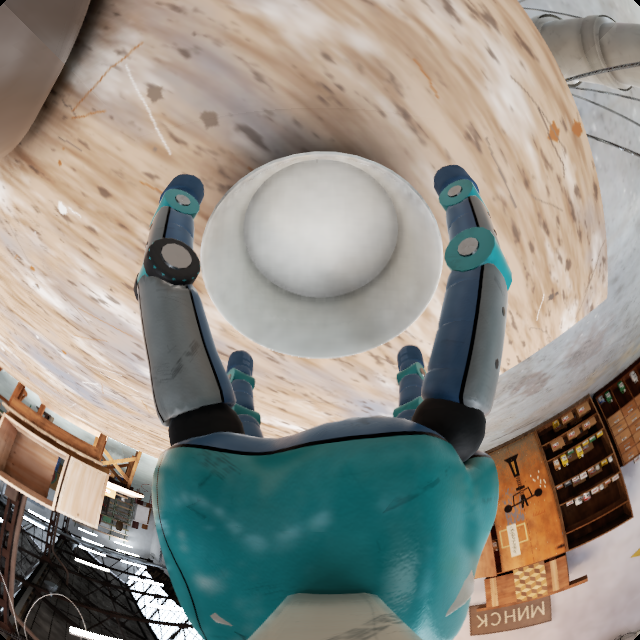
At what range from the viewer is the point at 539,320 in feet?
0.717

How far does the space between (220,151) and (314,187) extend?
0.059m

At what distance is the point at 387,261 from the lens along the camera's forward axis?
176mm

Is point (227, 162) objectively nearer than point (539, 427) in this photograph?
Yes

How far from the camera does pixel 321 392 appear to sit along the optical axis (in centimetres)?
29.0

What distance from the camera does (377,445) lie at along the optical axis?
31 millimetres

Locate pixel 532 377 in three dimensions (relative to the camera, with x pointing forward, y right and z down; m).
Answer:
(1.934, 1.979, 0.535)

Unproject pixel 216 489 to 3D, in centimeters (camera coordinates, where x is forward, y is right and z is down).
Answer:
(3.2, -1.5, 2.4)

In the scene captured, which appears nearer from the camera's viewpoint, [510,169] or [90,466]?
[510,169]

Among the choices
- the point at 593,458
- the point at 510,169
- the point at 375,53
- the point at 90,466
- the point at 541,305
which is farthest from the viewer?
the point at 593,458

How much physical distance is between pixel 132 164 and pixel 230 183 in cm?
7.0

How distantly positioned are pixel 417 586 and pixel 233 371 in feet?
0.443

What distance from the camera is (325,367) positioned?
0.258m

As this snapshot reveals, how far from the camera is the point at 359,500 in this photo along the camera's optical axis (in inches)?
1.04

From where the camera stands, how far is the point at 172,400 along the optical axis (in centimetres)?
4.3

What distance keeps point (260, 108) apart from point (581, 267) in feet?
0.974

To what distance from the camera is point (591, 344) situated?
65.39 inches

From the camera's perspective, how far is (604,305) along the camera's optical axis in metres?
1.321

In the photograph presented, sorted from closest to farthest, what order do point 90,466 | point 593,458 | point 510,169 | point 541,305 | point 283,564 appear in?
1. point 283,564
2. point 510,169
3. point 541,305
4. point 90,466
5. point 593,458

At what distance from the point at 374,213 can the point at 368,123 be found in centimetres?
5.5

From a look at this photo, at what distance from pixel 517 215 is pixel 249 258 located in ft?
0.629

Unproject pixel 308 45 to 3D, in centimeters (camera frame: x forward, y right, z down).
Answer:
(8.5, -0.6, -13.7)

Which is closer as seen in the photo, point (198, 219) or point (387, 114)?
point (387, 114)
